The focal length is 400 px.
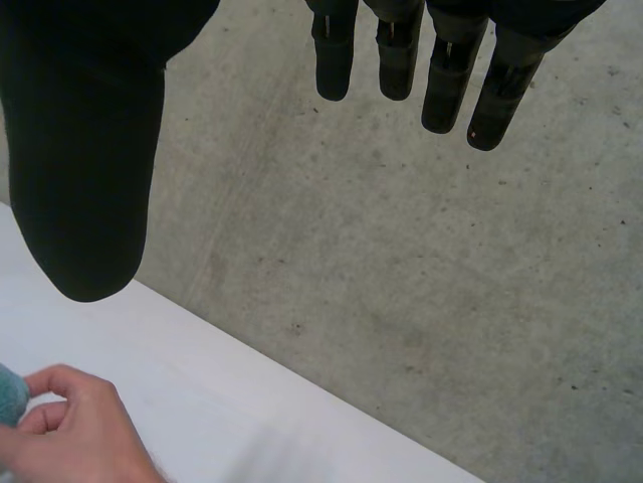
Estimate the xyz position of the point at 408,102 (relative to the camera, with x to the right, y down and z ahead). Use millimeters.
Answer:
(145, -217, 632)

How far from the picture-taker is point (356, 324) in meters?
0.68

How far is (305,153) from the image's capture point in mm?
673

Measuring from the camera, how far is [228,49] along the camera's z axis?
2.255 feet

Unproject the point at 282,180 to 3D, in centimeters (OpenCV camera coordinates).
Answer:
(-6.1, -9.9, 68.5)

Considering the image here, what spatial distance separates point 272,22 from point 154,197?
0.38 metres

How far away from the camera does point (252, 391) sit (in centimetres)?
60.2

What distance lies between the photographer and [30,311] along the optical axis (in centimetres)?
53.9

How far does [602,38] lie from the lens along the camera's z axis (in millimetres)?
570

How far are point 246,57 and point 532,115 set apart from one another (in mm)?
475

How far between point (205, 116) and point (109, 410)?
1.783 ft

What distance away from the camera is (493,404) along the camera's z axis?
638 mm

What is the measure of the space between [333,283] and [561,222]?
368 millimetres

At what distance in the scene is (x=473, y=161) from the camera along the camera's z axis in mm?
619

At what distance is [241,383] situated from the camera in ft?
1.99

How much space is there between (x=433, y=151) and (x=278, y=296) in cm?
35.6

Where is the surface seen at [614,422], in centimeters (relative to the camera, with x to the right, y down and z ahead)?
(45.5, 28.2, 60.2)

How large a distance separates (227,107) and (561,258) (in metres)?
0.60
